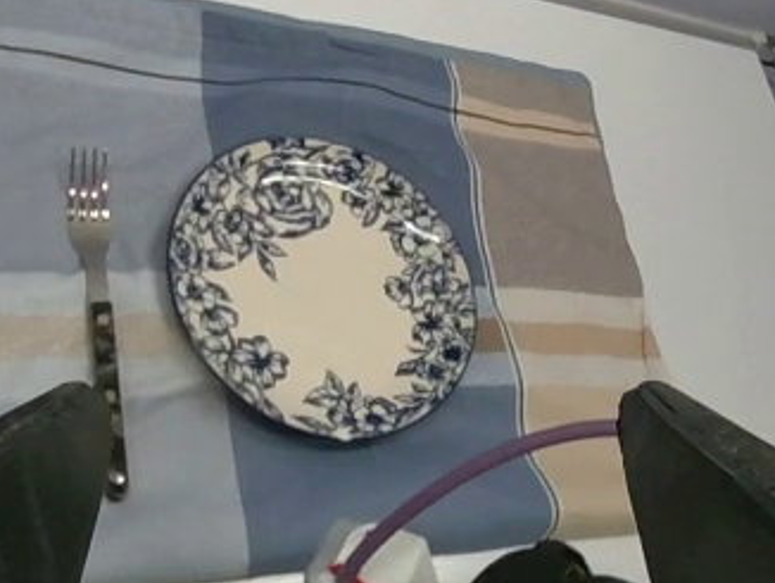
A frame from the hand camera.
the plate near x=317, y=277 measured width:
214 mm
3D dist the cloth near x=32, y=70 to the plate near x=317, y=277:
221 mm
